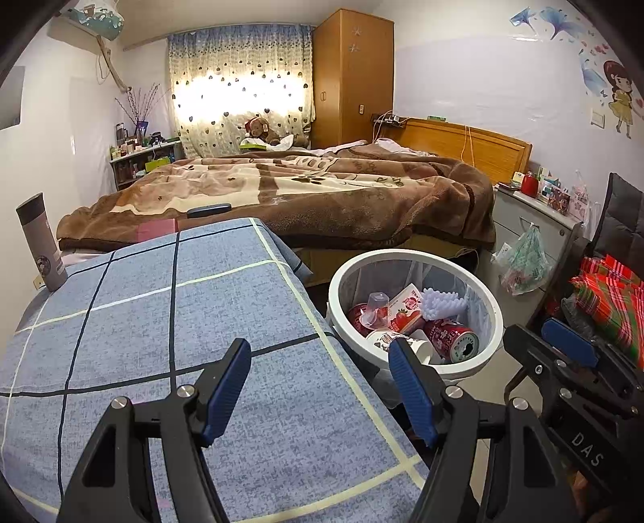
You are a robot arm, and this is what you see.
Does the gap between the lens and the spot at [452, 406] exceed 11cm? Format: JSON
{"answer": false}
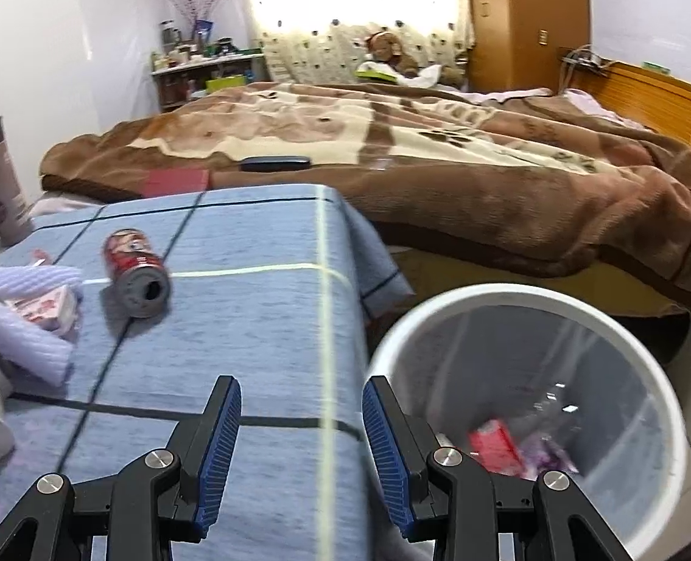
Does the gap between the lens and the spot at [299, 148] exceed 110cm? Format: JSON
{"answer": false}
